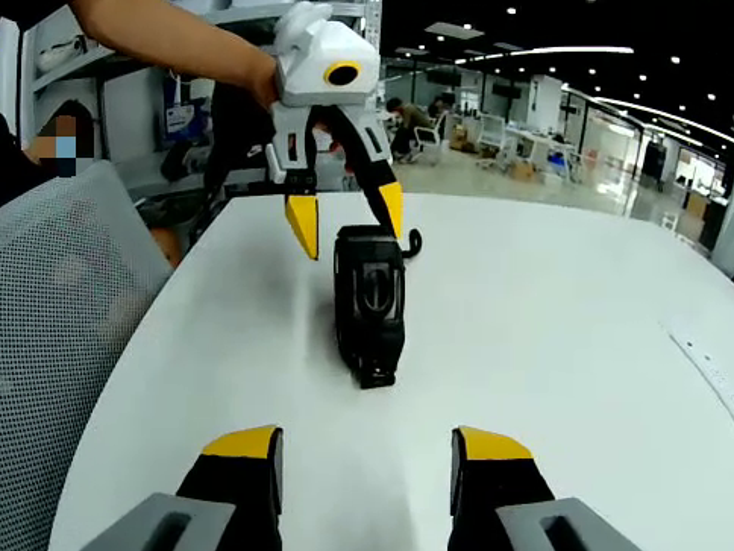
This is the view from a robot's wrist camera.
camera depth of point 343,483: 151 mm
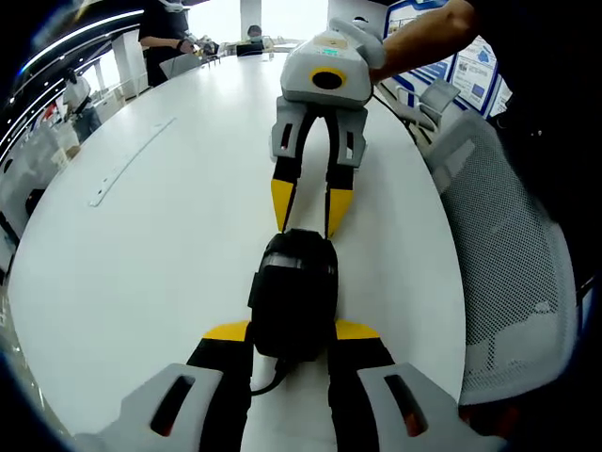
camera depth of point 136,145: 331 mm
